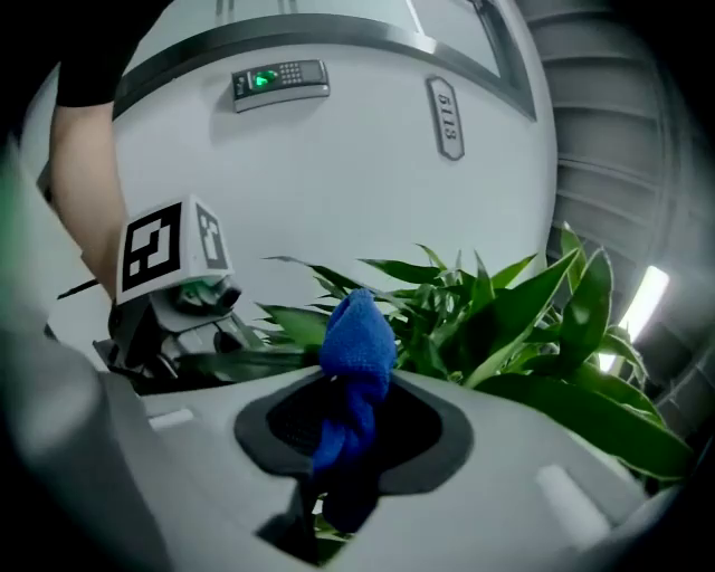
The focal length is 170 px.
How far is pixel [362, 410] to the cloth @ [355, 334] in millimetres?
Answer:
40
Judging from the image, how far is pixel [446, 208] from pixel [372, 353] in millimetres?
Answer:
531
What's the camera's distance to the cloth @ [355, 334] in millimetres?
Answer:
85
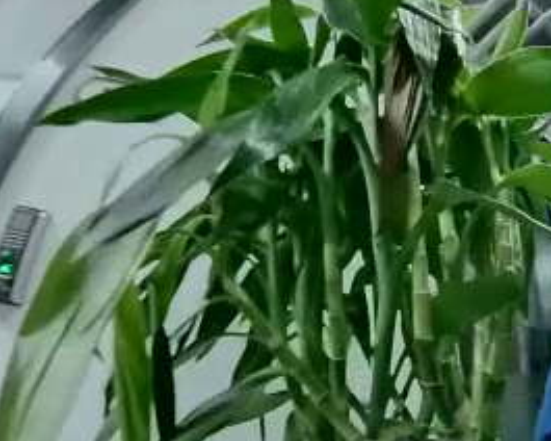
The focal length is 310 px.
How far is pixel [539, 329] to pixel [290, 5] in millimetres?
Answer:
1364
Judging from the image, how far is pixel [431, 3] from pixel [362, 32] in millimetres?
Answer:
70
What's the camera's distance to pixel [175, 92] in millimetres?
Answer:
256
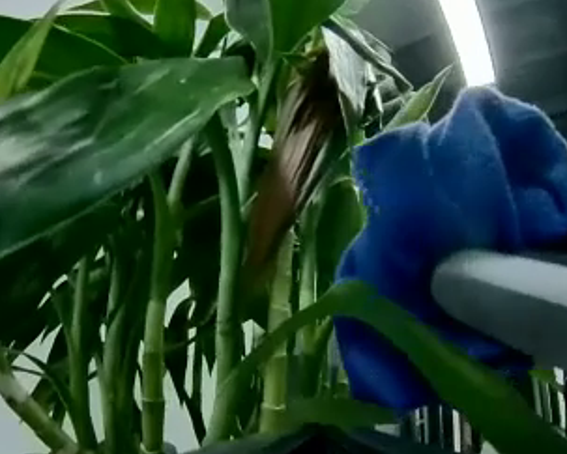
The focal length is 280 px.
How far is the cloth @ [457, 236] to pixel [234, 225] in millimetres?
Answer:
123
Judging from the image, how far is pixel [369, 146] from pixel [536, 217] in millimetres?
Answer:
60
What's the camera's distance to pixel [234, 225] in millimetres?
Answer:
169
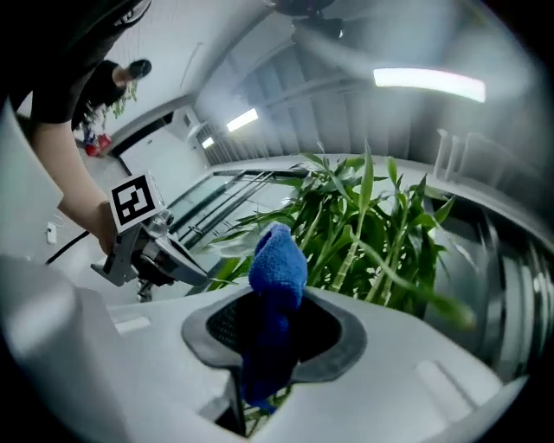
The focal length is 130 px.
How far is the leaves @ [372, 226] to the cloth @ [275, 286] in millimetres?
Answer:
297
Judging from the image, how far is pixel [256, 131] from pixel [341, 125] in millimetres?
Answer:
1974
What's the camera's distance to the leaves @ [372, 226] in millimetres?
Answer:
267
